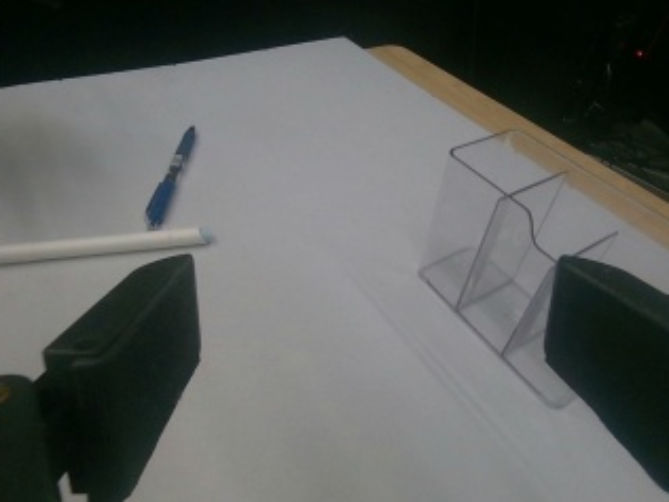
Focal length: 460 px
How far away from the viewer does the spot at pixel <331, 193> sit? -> 398 mm
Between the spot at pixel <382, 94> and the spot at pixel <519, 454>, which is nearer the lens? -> the spot at pixel <519, 454>
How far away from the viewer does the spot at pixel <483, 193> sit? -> 255 mm
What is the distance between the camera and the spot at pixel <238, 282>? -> 316 mm
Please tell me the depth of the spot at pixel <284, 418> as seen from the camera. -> 248 mm
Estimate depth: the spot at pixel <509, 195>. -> 243 mm
